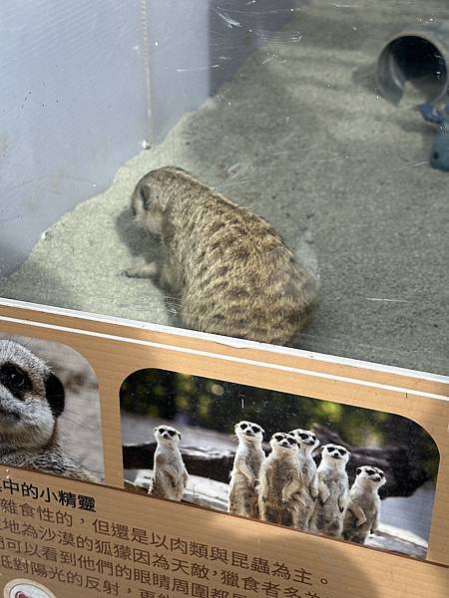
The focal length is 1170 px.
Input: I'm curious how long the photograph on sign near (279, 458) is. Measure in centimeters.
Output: Approx. 21.0 cm
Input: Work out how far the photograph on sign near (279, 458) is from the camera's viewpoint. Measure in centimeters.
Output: Approx. 77.7 cm
